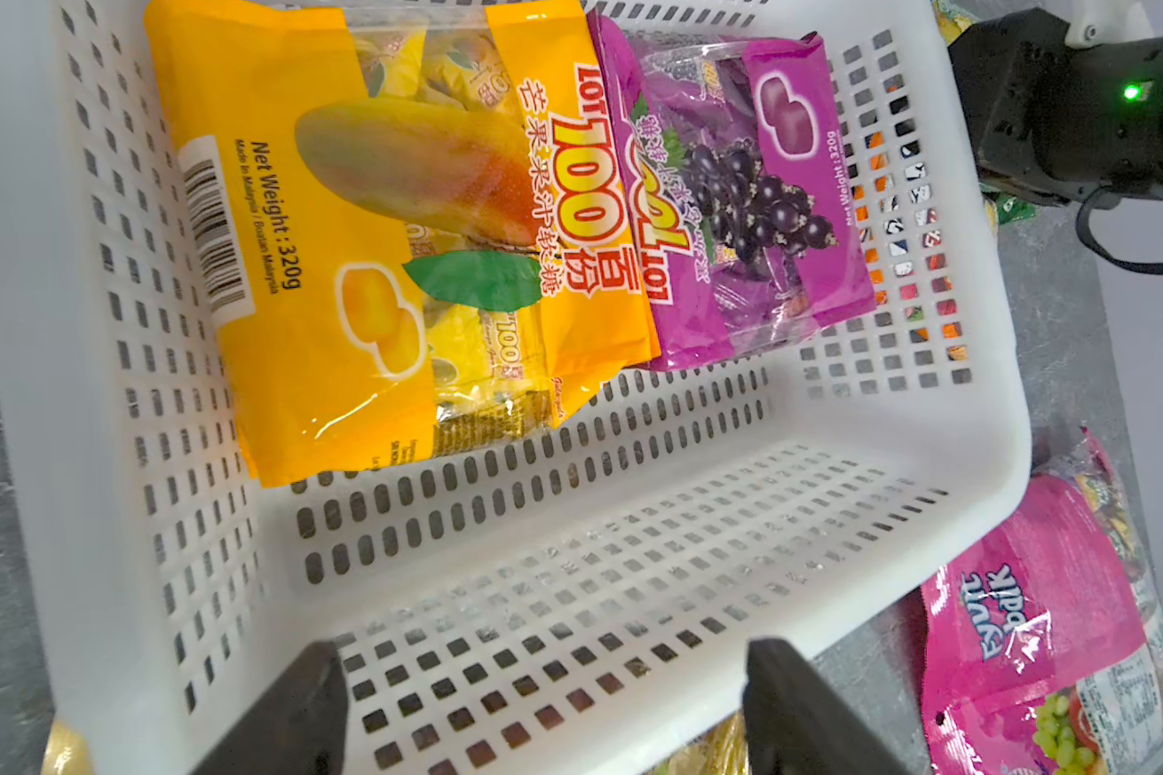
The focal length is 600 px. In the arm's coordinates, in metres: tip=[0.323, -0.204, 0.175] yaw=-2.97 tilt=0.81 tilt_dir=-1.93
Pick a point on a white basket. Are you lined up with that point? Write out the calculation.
White basket: pixel (545, 586)
Where the gripper would land, going straight down: (349, 551)
Error right in the image ≈ 0.067 m
Error up in the image ≈ -0.012 m
Image right, in the arm's axes = (cos(yaw), sin(yaw)) = (cos(-2.97), sin(-2.97)) = (-0.985, -0.171)
Image up, in the arm's axes = (-sin(yaw), cos(yaw)) = (0.171, -0.985)
Move = error right × image right + error up × image up = 0.067 × (-0.985, -0.171) + (-0.012) × (0.171, -0.985) = (-0.068, 0.000) m
New position = tip + move = (0.323, -0.204) + (-0.068, 0.000) = (0.255, -0.204) m
Distance to move = √((-0.068)² + 0.000²) = 0.068 m
Lined up (within 0.02 m)? 0.068 ≥ 0.02, so no
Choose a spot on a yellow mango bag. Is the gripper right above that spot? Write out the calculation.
Yellow mango bag: pixel (415, 249)
Where the gripper would land, going straight down: (349, 551)
Error right in the image ≈ 0.001 m
Error up in the image ≈ 0.092 m
Image right, in the arm's axes = (cos(yaw), sin(yaw)) = (cos(-2.97), sin(-2.97)) = (-0.985, -0.171)
Image up, in the arm's axes = (-sin(yaw), cos(yaw)) = (0.171, -0.985)
Move = error right × image right + error up × image up = 0.001 × (-0.985, -0.171) + 0.092 × (0.171, -0.985) = (0.015, -0.091) m
New position = tip + move = (0.323, -0.204) + (0.015, -0.091) = (0.338, -0.295) m
Distance to move = √(0.015² + (-0.091)²) = 0.092 m
Lined up (within 0.02 m)? 0.092 ≥ 0.02, so no
